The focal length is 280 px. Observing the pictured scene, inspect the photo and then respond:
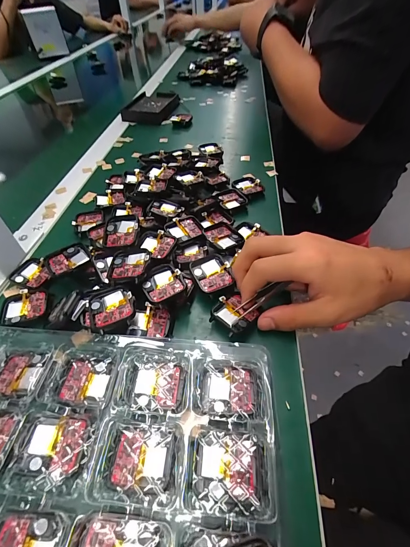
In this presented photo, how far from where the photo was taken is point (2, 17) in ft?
3.655

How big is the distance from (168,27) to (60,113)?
659 mm

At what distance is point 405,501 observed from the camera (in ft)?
0.900

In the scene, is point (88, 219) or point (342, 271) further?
point (88, 219)

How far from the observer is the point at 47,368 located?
21.9cm

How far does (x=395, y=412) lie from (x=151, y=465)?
27.8 centimetres

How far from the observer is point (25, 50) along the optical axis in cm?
120.2

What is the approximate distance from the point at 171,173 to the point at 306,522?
1.285 feet

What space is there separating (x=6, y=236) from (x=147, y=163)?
0.775 ft

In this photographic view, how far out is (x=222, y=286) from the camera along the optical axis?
10.61 inches

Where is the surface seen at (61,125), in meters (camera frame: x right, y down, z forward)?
(-0.756, -0.782, 1.482)

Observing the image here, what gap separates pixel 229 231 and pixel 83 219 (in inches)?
7.59

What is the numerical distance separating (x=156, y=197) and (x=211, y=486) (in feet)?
1.012

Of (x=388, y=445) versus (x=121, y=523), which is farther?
(x=388, y=445)

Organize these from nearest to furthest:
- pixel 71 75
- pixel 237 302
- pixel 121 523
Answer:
pixel 121 523
pixel 237 302
pixel 71 75

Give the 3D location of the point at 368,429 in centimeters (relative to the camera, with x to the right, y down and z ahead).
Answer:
(18.2, 17.4, 31.3)

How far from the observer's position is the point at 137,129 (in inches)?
22.62

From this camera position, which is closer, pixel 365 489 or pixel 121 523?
pixel 121 523

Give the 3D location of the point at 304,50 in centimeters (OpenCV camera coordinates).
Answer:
(18.0, -40.1, 50.7)

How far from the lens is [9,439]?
185mm

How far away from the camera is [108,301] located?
0.822ft

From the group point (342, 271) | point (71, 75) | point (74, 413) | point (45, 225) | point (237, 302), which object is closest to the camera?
point (74, 413)

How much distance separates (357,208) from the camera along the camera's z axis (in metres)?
0.669
